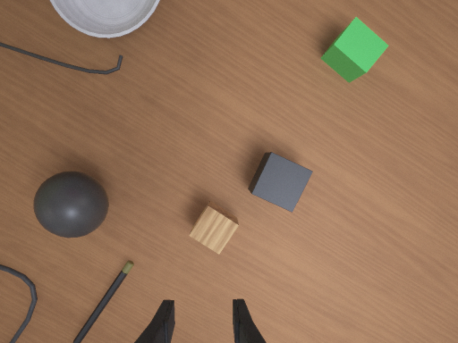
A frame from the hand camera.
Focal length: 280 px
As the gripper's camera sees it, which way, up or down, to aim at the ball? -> up
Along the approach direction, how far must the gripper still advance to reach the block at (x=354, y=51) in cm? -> approx. 14.0 centimeters
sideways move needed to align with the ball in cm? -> 12.4 centimeters to the left
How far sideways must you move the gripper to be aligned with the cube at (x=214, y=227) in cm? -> 0.4 centimeters to the right
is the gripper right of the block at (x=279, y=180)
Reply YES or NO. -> NO
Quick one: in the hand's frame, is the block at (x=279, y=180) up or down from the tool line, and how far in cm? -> 5.3 centimeters up
